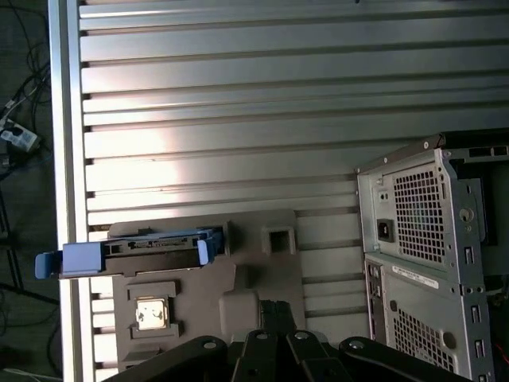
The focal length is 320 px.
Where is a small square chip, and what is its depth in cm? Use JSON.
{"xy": [151, 313], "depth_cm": 34.7}
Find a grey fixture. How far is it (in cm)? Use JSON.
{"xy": [262, 263], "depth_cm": 36.8}
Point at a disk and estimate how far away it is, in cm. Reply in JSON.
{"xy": [151, 247], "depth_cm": 21.9}
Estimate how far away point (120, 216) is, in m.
0.37
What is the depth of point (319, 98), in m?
0.39
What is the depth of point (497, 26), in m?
0.40
